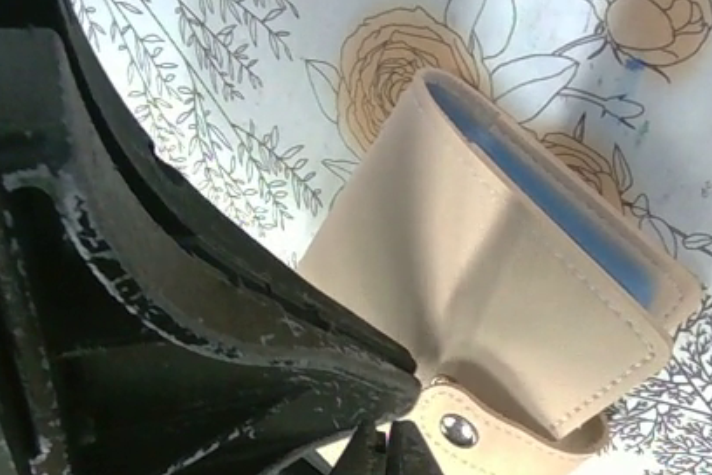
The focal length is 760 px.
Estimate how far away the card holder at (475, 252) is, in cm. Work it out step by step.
Actual span ≈ 7.7 cm
Edges: (347, 183), (606, 407)
Span in pixels = sqrt((606 - 347)^2 + (407 - 183)^2) = 342 px
Depth = focal length * actual span / span in pixels = 760 * 7.7 / 342 = 17.1 cm
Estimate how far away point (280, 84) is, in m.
0.188
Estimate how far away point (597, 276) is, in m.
0.148
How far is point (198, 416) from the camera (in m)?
0.137
